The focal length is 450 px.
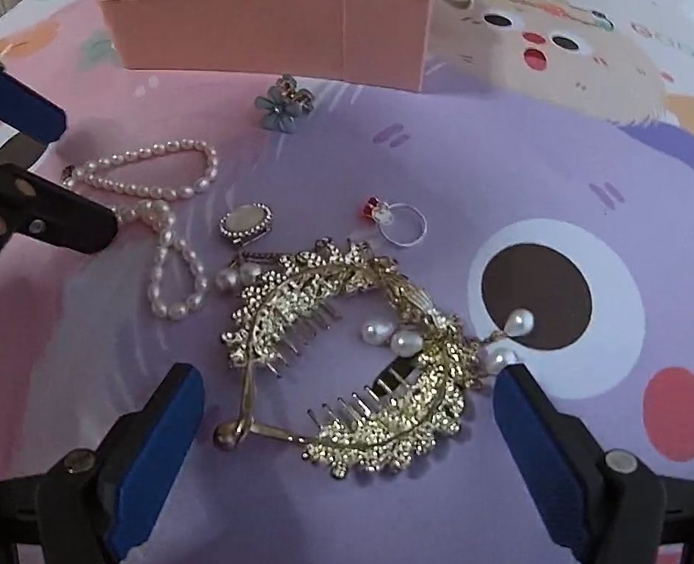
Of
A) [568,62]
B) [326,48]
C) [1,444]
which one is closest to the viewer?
[1,444]

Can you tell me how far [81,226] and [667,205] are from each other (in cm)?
23.3

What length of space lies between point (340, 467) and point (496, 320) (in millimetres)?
65

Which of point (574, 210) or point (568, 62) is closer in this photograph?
point (574, 210)

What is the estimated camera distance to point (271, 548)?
10.2 cm

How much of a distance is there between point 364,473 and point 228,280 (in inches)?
2.81

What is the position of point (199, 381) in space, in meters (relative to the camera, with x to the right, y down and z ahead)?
(-0.040, 0.027, 0.115)

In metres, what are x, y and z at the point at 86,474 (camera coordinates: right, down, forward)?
(-0.047, 0.036, 0.067)

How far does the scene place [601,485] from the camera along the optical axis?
6.6 cm

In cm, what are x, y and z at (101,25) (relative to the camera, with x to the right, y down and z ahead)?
(-17.7, -18.0, 24.7)

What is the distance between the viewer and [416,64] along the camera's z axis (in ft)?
0.58

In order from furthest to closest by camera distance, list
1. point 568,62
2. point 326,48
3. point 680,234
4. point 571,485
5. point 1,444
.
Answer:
point 568,62 → point 326,48 → point 680,234 → point 1,444 → point 571,485

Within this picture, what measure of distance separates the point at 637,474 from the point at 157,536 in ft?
0.38

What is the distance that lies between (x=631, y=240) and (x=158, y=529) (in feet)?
0.62

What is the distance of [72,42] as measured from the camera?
0.779 feet

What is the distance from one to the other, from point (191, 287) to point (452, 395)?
88 millimetres

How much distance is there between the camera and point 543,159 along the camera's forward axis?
0.17 meters

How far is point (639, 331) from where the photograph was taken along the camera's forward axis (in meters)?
0.13

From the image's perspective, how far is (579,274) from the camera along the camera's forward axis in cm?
14.3

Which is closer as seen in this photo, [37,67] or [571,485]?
[571,485]

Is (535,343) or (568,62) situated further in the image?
(568,62)

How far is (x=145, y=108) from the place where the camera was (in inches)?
7.49

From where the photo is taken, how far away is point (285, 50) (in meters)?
0.19
